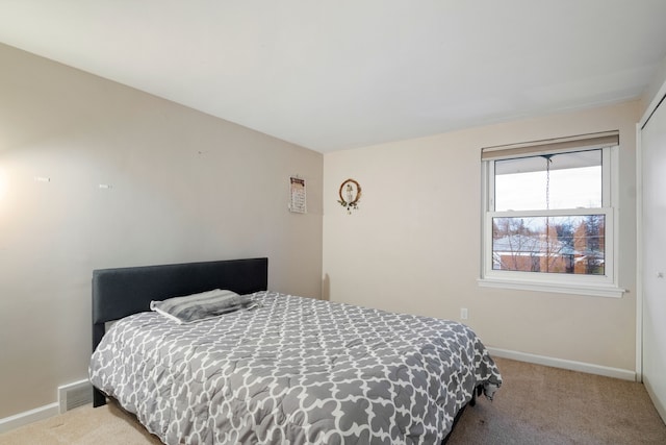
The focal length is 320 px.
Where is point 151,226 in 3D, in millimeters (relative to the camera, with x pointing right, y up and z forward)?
(-1468, -34, 2625)

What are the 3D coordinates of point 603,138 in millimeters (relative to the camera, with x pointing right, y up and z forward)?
(2311, 721, 2779)

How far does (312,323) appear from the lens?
2244mm

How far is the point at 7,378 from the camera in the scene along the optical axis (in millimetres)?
1958

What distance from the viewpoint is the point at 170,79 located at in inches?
93.5

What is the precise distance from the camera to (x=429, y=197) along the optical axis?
3.59 m

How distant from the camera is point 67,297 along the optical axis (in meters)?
2.20

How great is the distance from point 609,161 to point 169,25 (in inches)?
138

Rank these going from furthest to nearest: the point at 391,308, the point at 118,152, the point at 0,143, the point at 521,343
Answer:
1. the point at 391,308
2. the point at 521,343
3. the point at 118,152
4. the point at 0,143

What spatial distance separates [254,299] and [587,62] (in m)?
3.00

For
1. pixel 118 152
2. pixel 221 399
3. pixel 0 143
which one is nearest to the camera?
pixel 221 399

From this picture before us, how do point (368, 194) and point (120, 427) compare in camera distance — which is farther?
point (368, 194)

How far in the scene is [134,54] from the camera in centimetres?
205

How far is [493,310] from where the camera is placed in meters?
3.23

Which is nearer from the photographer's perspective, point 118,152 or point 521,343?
point 118,152

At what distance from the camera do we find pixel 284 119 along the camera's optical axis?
10.4 ft

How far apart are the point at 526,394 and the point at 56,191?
3626 millimetres

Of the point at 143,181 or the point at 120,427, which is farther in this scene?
the point at 143,181

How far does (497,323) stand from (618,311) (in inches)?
37.0

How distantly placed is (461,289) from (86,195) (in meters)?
3.39

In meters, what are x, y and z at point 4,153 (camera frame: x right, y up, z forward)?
(-1.99, 0.42, 1.96)

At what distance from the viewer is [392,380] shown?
54.7 inches

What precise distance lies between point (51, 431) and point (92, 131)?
1.93m
